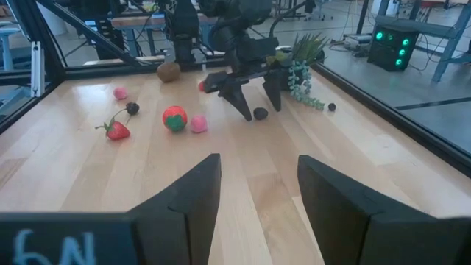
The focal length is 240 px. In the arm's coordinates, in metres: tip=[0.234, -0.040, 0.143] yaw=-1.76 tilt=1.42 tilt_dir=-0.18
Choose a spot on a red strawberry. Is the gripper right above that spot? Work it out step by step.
Red strawberry: pixel (118, 132)
Where the gripper would land: below the picture
Error right in the picture: about -0.208 m
Error up in the picture: about 0.258 m
Picture right, in the arm's axes = (cos(yaw), sin(yaw)) = (cos(-1.76), sin(-1.76)) = (-0.188, -0.982)
Picture up, in the arm's axes = (-sin(yaw), cos(yaw)) = (0.982, -0.188)
Move = error right * picture right + error up * picture up = -0.208 * (-0.188, -0.982) + 0.258 * (0.982, -0.188) = (0.292, 0.156) m
Goal = tip + move = (0.234, -0.040) + (0.292, 0.156) = (0.526, 0.116) m
Distance to move = sqrt(0.292^2 + 0.156^2) = 0.331 m
Lined up (within 0.02 m)? 0.331 >= 0.02, so no
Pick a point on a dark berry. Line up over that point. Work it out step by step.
Dark berry: pixel (131, 106)
Where the gripper would land: below the picture
Error right in the picture: about -0.219 m
Error up in the picture: about 0.347 m
Picture right, in the arm's axes = (cos(yaw), sin(yaw)) = (cos(-1.76), sin(-1.76)) = (-0.188, -0.982)
Picture up, in the arm's axes = (-sin(yaw), cos(yaw)) = (0.982, -0.188)
Move = error right * picture right + error up * picture up = -0.219 * (-0.188, -0.982) + 0.347 * (0.982, -0.188) = (0.382, 0.150) m
Goal = tip + move = (0.234, -0.040) + (0.382, 0.150) = (0.616, 0.110) m
Distance to move = sqrt(0.382^2 + 0.150^2) = 0.410 m
Lined up before moving (within 0.02 m)? 0.410 >= 0.02, so no
